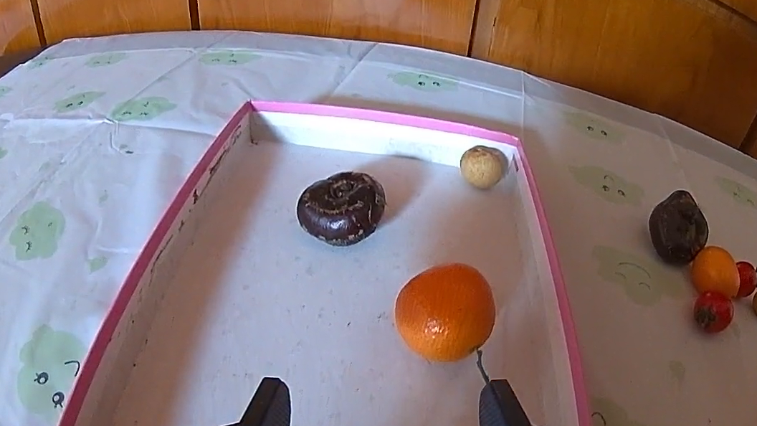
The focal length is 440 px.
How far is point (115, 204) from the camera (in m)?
0.242
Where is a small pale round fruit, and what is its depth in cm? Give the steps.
Location: (484, 164)
Edges: (460, 167), (505, 167)
Size in pixels = 505 − 460 = 45 px
True size ≈ 2.8 cm
Distance = focal length × true size / size in pixels = 440 × 2.8 / 45 = 27.4 cm
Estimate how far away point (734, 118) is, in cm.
40.1
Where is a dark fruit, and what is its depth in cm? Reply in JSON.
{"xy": [679, 229], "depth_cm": 24.5}
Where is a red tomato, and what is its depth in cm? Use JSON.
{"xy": [710, 310], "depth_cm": 20.8}
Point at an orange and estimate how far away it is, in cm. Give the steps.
Location: (444, 313)
Edges: (400, 335), (491, 290)
Size in pixels = √((491 − 400)² + (335 − 290)²) = 102 px
True size ≈ 4.0 cm
Distance = focal length × true size / size in pixels = 440 × 4.0 / 102 = 17.3 cm
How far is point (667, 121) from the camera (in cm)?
40.9
